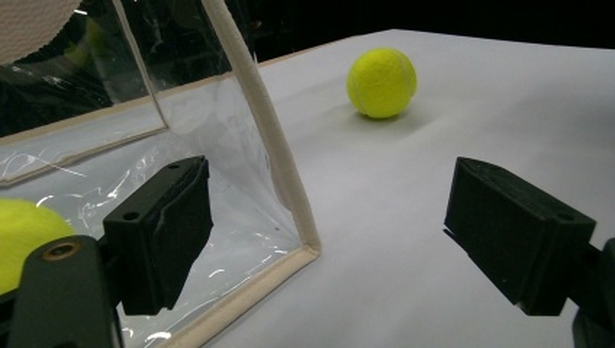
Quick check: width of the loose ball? 2.6 in
